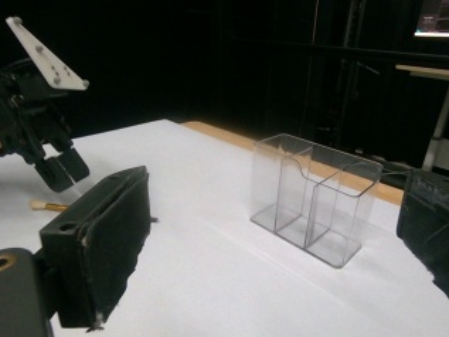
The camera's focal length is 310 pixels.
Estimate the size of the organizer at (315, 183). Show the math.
Real size ≈ 12.8 cm
Opposite edges: (254, 182), (367, 218)
Size in the image = sqrt((367 - 254)^2 + (218 - 182)^2) = 119 px
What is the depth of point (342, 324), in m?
0.255
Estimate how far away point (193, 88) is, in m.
1.636
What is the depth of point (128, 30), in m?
1.237
